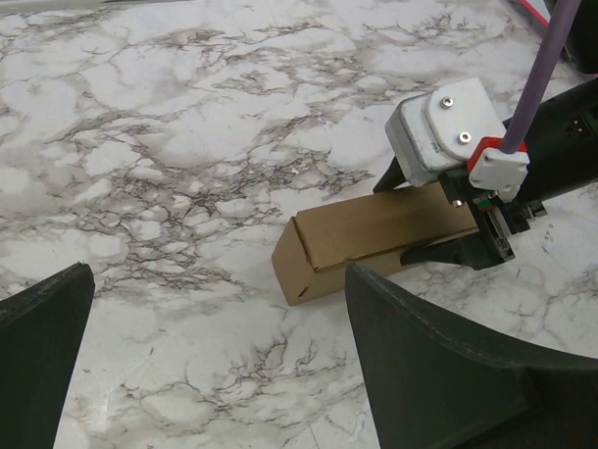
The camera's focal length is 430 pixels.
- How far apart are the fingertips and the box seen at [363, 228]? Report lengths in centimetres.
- Approx. 21.1cm
